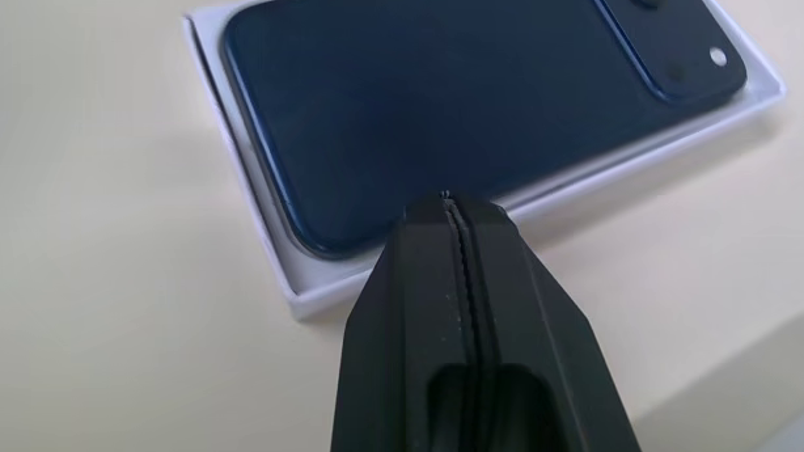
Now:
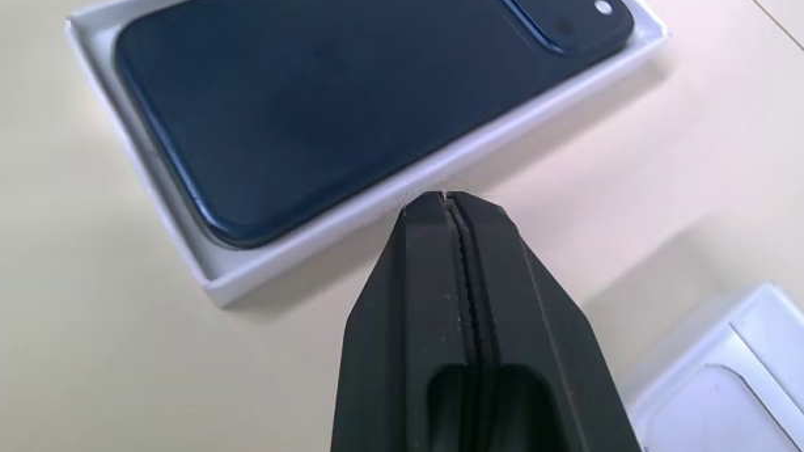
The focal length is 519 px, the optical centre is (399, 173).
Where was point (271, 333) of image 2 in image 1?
hidden
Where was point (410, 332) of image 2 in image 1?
on the gripper
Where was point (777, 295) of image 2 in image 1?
out of view
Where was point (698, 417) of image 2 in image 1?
out of view
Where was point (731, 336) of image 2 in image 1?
out of view
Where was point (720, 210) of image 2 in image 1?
out of view
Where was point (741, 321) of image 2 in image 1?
out of view
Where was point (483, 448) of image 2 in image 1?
on the gripper
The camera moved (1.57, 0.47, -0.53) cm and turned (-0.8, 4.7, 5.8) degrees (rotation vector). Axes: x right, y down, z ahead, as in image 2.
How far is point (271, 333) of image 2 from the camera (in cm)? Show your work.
Match in image 1: hidden, so can't triangulate
Depth by eye ≈ 12.6 cm
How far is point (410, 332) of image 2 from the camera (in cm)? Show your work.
Match in image 1: it moves with the camera, so can't triangulate
Depth by eye ≈ 6.1 cm
